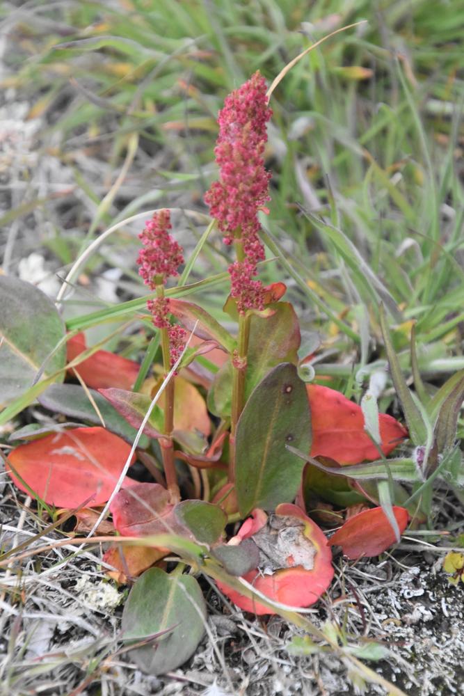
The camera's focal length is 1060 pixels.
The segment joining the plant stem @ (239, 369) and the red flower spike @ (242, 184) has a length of 7.2 cm.
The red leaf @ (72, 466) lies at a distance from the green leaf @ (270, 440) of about 8.2 cm.
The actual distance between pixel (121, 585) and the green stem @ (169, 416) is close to 6.7 cm.
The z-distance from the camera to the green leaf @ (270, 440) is 40.1 cm.
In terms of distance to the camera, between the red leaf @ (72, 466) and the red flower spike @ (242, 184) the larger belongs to the red leaf.
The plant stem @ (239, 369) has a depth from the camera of 38.8 cm.
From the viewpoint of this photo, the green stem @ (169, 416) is 39.7 cm away.
